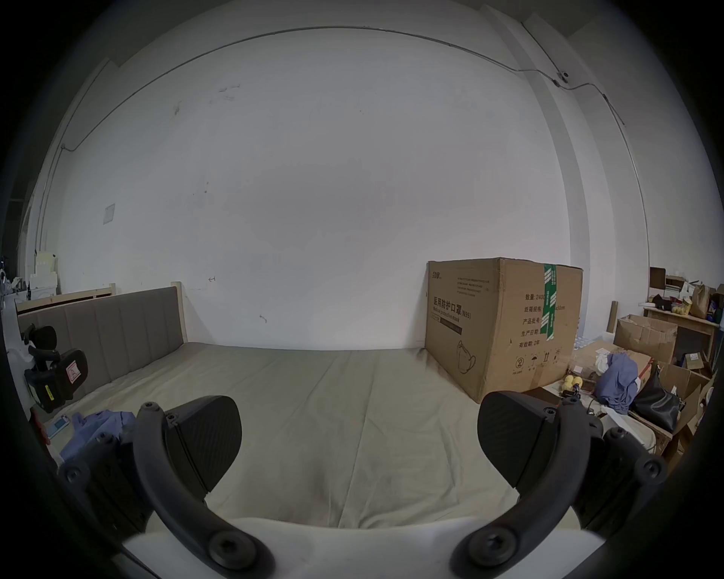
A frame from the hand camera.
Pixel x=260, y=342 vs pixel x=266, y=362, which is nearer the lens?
pixel x=266, y=362
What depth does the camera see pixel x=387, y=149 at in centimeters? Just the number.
106.9
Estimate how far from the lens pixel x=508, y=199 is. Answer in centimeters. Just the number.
114.4
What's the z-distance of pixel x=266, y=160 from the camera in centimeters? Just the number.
102.1
